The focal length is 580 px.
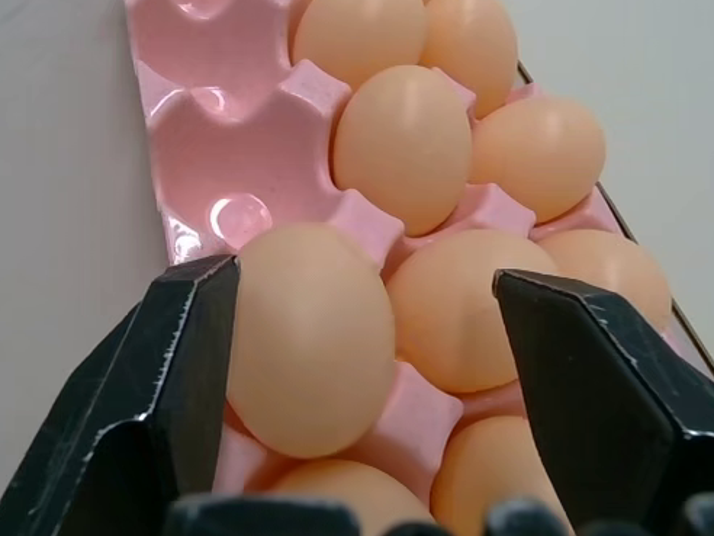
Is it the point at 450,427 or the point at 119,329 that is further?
the point at 450,427

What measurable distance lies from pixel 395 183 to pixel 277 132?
36 millimetres

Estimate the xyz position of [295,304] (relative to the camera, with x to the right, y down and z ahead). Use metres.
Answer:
(-0.012, 0.007, 0.110)

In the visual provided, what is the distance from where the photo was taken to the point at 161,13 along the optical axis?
0.540 feet

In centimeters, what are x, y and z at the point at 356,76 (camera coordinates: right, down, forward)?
(0.0, -5.7, 16.7)

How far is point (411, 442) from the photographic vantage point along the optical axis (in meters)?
0.122

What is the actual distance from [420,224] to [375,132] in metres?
0.027

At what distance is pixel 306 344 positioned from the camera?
0.352 feet

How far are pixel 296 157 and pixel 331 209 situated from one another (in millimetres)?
22

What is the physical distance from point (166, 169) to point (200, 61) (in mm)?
53

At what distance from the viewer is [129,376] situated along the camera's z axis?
0.208ft

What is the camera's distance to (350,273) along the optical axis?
0.118 m

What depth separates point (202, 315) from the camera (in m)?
0.079

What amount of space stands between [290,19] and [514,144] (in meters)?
0.079

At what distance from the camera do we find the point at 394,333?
0.403ft

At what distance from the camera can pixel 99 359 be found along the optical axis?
66 mm

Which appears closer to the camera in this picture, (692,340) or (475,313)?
(475,313)

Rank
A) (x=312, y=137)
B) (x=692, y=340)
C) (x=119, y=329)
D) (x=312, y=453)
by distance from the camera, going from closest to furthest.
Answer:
(x=119, y=329) → (x=312, y=453) → (x=312, y=137) → (x=692, y=340)

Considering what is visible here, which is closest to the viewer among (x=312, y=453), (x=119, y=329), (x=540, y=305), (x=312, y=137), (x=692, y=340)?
(x=119, y=329)

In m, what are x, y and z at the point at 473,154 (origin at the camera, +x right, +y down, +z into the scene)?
(0.035, -0.034, 0.172)

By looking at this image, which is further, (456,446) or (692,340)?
(692,340)

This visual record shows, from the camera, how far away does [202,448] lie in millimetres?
75

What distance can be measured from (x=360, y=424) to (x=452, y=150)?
7.6cm
